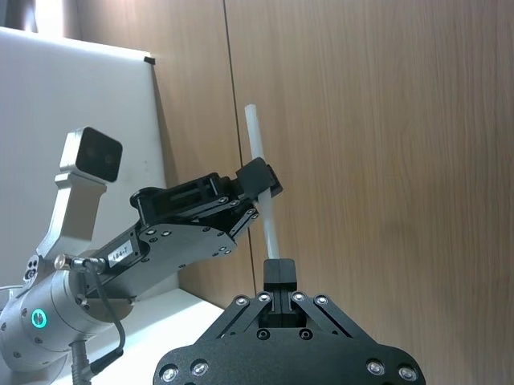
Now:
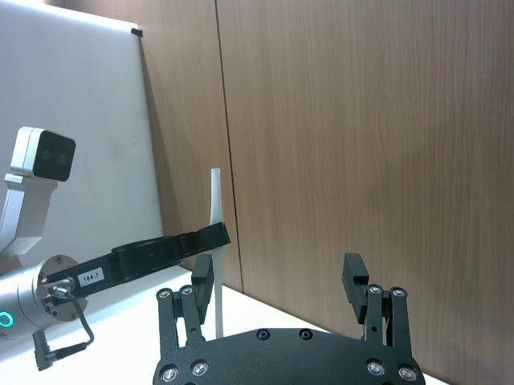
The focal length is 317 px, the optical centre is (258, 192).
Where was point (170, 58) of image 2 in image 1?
[182, 84]
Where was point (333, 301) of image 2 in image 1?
hidden
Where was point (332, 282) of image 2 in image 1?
[354, 316]
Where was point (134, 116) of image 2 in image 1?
[146, 142]
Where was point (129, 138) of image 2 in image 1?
[141, 164]
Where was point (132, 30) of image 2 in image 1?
[145, 58]
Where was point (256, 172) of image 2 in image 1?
hidden
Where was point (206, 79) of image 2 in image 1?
[218, 104]
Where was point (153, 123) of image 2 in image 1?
[165, 148]
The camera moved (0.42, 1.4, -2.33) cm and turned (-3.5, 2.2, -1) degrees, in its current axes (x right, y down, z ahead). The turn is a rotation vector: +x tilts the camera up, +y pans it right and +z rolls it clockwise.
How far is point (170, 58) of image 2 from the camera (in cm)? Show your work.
Match in image 1: (182, 84)
Lens distortion: small
Without the rotation = (182, 84) rotated by (3.5, -2.2, 1) degrees = (169, 59)
Disparity in x = 169 - 170 = -1 px, too small to triangulate
Estimated depth ≈ 76.7 cm
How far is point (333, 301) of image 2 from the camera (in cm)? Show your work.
Match in image 1: hidden, so can't triangulate
Estimated depth ≈ 54.5 cm
